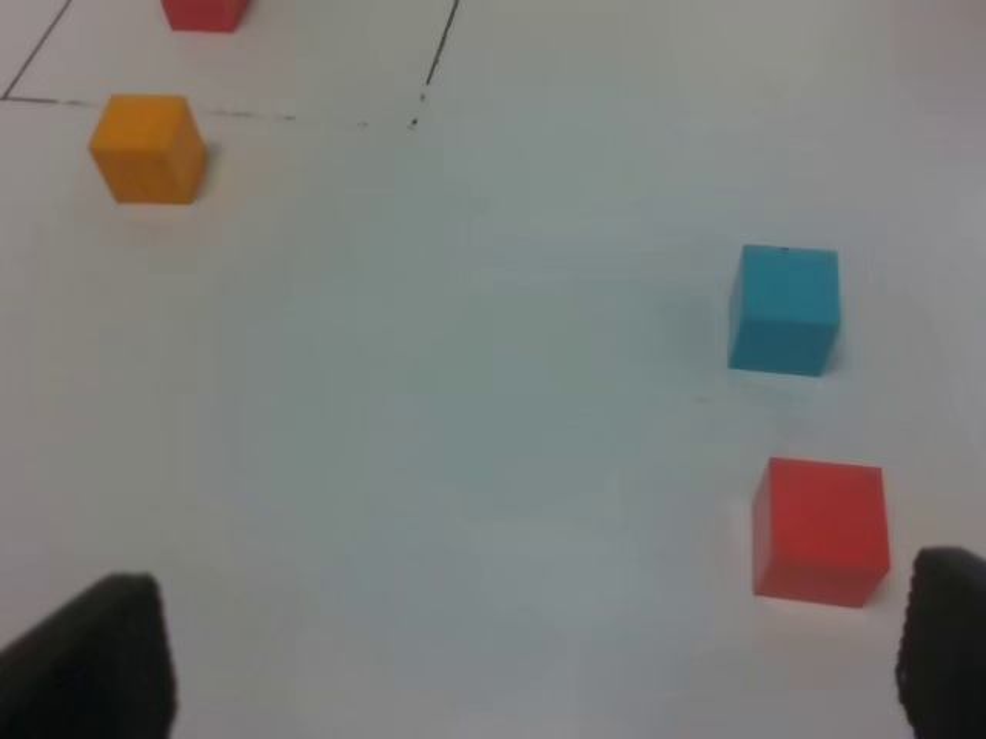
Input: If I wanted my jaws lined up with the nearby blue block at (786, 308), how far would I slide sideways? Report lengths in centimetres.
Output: Right 12.8 centimetres.
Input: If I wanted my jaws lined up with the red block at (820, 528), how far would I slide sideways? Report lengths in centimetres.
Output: Right 11.9 centimetres.
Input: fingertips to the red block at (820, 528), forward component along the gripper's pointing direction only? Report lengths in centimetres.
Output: Around 18.7 centimetres.
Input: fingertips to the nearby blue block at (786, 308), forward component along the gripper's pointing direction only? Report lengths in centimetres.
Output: Around 27.3 centimetres.
